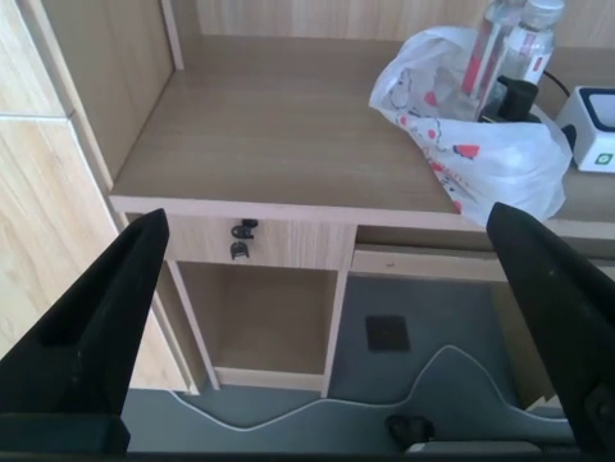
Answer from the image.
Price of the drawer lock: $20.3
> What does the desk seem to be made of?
Wood or wood laminate
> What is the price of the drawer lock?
The drawer lock costs $20.3.
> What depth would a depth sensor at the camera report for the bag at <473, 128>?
It's roughly 46.8 centimetres from the lens.
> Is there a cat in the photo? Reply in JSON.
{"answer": "no"}
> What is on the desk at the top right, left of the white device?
A plastic bag with bottles
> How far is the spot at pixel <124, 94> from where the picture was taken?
Close to 54.4 centimetres.
